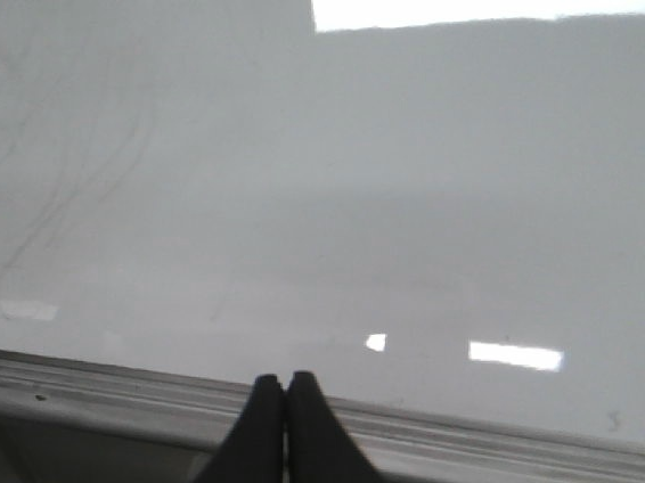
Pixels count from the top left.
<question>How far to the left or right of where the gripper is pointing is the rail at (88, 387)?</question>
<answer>It comes to 0.060 metres left.</answer>
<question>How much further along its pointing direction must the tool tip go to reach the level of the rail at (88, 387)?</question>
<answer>The rail at (88, 387) is 0.048 metres ahead.</answer>
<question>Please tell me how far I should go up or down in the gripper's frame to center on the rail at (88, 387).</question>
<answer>It's 0.025 metres down in the gripper's frame.</answer>
